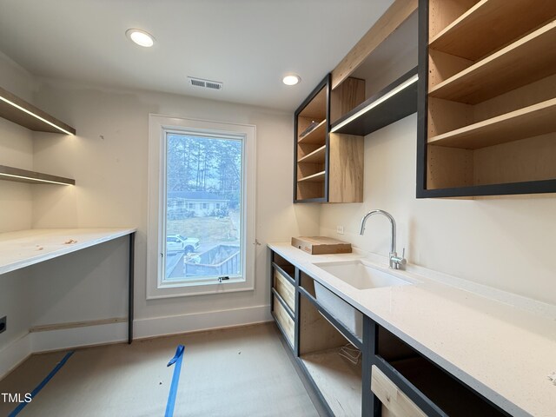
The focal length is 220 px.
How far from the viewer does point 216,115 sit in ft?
7.67

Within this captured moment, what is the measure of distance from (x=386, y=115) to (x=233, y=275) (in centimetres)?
208

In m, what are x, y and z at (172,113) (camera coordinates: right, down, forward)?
(-1.06, -0.95, 2.22)

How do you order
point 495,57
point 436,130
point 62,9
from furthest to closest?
point 62,9 → point 436,130 → point 495,57

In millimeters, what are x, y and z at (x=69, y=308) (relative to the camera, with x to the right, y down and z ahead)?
(-1875, 904, 1997)

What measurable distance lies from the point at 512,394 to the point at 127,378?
7.22ft

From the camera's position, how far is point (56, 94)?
78.2 inches

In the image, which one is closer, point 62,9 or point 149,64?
point 62,9

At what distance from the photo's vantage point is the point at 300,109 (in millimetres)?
2381

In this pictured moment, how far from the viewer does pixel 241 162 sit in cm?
247

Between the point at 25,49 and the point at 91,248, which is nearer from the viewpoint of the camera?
the point at 25,49

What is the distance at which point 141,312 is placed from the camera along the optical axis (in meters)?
2.16

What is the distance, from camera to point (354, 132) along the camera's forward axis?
72.6 inches

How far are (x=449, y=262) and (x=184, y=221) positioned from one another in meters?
2.24

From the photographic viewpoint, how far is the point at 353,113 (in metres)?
1.54

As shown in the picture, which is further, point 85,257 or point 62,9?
point 85,257

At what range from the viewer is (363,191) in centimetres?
193

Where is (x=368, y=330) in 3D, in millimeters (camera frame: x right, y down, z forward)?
(363, 489, 887)

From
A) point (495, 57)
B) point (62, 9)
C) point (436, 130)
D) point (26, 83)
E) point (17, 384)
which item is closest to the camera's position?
point (495, 57)

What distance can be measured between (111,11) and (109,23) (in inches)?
4.5

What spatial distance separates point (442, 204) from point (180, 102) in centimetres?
241

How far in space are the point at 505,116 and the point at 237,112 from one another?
7.12 feet

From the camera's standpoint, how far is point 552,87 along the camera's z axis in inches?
32.9
